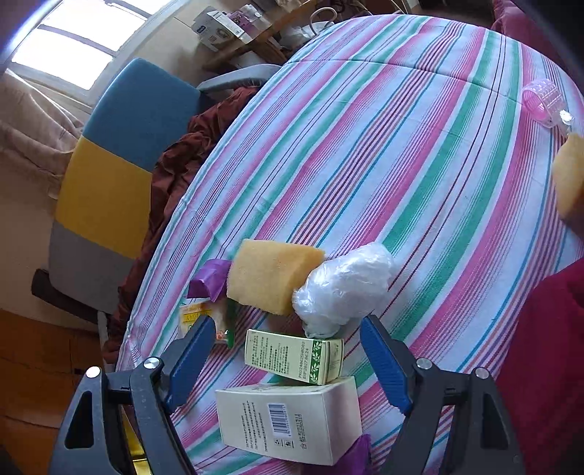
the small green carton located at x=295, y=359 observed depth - 14.0 cm
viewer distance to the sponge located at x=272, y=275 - 16.7 cm
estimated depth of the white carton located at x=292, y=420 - 10.8 cm
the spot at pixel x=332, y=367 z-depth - 13.6 cm
